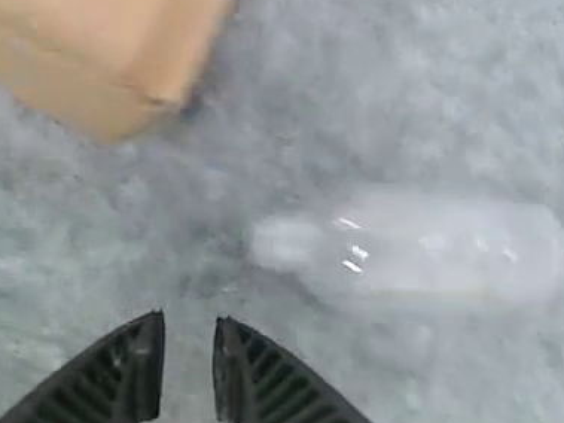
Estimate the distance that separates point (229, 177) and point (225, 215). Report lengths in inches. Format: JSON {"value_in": 0.5}
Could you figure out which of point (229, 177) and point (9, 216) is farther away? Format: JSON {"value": "point (229, 177)"}
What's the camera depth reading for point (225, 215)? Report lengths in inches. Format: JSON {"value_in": 8.7}
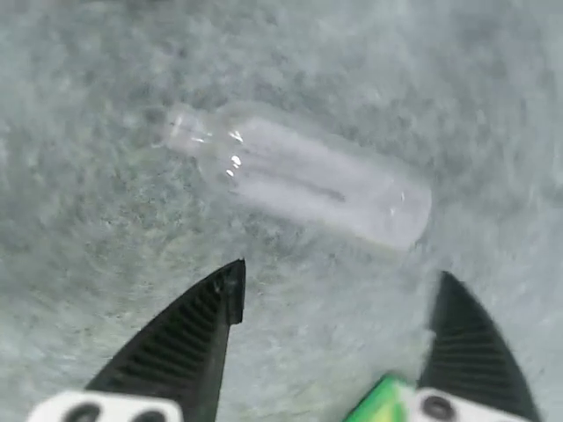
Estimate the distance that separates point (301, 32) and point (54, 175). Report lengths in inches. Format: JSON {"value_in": 4.8}
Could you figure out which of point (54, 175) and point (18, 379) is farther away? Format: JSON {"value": "point (18, 379)"}
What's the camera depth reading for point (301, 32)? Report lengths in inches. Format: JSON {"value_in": 6.7}
